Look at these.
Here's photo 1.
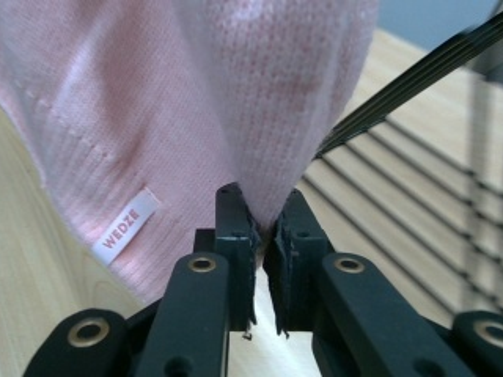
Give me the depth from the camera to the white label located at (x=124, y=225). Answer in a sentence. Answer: The white label located at (x=124, y=225) has a depth from the camera of 15.6 cm.
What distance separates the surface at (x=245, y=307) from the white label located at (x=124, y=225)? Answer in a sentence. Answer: Going straight from the surface at (x=245, y=307) to the white label located at (x=124, y=225) covers 9.7 cm.
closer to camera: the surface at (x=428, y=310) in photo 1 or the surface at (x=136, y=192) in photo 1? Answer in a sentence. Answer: From the camera's viewpoint, the closer of the surface at (x=428, y=310) in photo 1 and the surface at (x=136, y=192) in photo 1 is the surface at (x=136, y=192) in photo 1.
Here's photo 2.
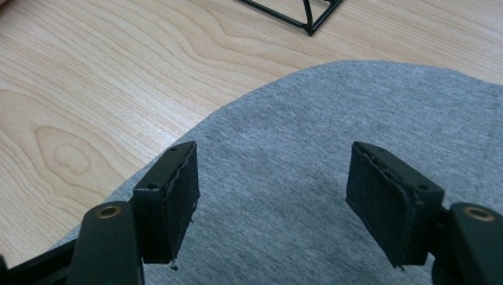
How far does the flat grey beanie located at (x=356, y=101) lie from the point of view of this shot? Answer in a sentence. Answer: By my estimate, the flat grey beanie located at (x=356, y=101) is 14.1 cm from the camera.
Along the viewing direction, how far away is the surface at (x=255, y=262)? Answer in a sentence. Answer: Seen from the camera, the surface at (x=255, y=262) lies at a depth of 11.0 cm.
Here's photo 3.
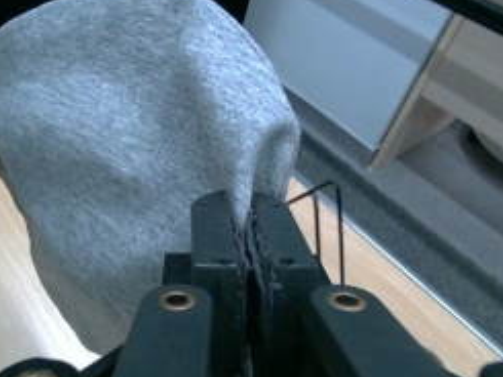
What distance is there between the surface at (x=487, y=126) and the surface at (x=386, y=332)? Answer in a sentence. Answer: The surface at (x=487, y=126) and the surface at (x=386, y=332) sit about 145.7 cm from each other.
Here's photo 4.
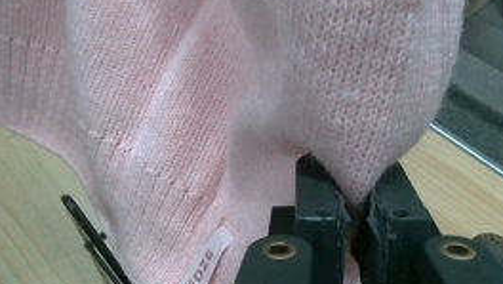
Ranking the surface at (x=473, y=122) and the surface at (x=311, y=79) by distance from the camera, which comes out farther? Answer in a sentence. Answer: Of the surface at (x=473, y=122) and the surface at (x=311, y=79), the one with the larger depth is the surface at (x=473, y=122).
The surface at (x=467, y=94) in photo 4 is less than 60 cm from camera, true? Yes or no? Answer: No
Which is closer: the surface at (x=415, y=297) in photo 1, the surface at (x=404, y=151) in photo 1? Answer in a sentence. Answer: Of the two, the surface at (x=415, y=297) in photo 1 and the surface at (x=404, y=151) in photo 1, the one nearest the camera is the surface at (x=415, y=297) in photo 1.
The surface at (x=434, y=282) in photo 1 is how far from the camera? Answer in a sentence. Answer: The estimated depth of the surface at (x=434, y=282) in photo 1 from the camera is 25.8 cm.
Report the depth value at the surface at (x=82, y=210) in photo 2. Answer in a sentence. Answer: The picture puts the surface at (x=82, y=210) in photo 2 at a depth of 12.5 cm.
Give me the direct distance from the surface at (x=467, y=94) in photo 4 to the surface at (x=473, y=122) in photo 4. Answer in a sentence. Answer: A string stretched from the surface at (x=467, y=94) in photo 4 to the surface at (x=473, y=122) in photo 4 would measure 12.6 cm.
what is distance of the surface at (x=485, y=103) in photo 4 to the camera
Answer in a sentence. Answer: The distance from the camera to the surface at (x=485, y=103) in photo 4 is 125.5 cm.
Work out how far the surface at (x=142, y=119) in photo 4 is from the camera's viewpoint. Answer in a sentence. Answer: From where the picture was taken, the surface at (x=142, y=119) in photo 4 is about 16.3 cm away.
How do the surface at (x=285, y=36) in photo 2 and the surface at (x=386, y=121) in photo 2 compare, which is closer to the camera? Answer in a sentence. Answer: Of the surface at (x=285, y=36) in photo 2 and the surface at (x=386, y=121) in photo 2, the shallower in depth is the surface at (x=386, y=121) in photo 2.
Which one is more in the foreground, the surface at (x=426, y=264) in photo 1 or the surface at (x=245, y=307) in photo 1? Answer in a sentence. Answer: Of the surface at (x=426, y=264) in photo 1 and the surface at (x=245, y=307) in photo 1, the shallower in depth is the surface at (x=245, y=307) in photo 1.
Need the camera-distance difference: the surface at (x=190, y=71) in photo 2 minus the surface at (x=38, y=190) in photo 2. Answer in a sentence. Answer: Seen from the camera, the surface at (x=190, y=71) in photo 2 lies further off than the surface at (x=38, y=190) in photo 2 by about 3.1 cm.
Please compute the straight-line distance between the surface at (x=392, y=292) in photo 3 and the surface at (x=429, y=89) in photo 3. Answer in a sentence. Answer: The surface at (x=429, y=89) in photo 3 lies at a distance from the surface at (x=392, y=292) in photo 3 of about 107.2 cm.
